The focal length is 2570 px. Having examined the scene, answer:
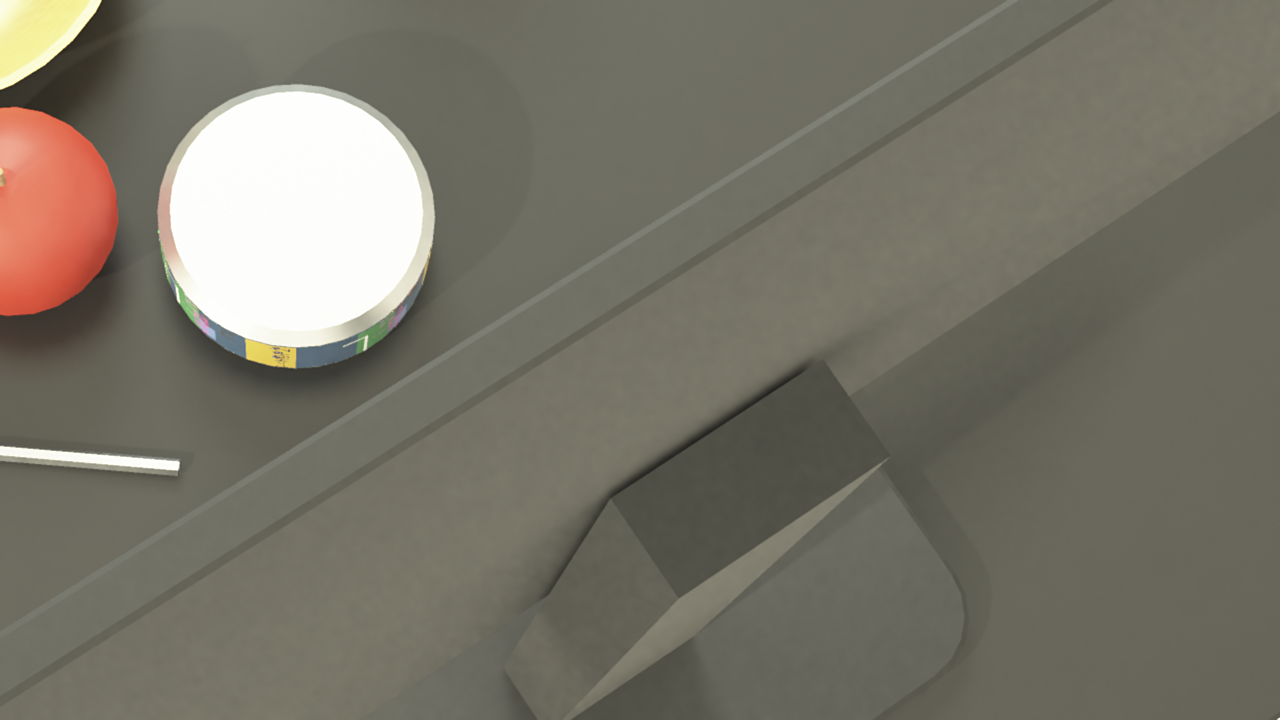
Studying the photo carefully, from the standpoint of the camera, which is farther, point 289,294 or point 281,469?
point 289,294

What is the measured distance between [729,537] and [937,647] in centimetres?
29.3

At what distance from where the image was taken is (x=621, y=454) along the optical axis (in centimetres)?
48.6

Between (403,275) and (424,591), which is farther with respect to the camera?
(403,275)

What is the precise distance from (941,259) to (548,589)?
175 mm

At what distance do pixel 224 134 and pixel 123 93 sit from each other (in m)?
0.055

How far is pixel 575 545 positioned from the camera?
59.4 cm

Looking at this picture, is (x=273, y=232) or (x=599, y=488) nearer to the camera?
(x=599, y=488)

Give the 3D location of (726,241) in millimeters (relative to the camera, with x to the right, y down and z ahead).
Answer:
(12, -16, 342)

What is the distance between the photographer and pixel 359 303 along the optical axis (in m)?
0.786

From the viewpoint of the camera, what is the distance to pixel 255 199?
790 millimetres

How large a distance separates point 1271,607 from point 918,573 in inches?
4.75

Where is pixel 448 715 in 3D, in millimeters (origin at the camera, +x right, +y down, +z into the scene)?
(-58, 108, 784)

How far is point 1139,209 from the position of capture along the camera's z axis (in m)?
0.867

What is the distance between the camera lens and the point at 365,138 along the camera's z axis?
2.623ft

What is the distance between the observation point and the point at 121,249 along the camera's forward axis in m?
0.816

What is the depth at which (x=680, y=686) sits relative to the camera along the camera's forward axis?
31.34 inches
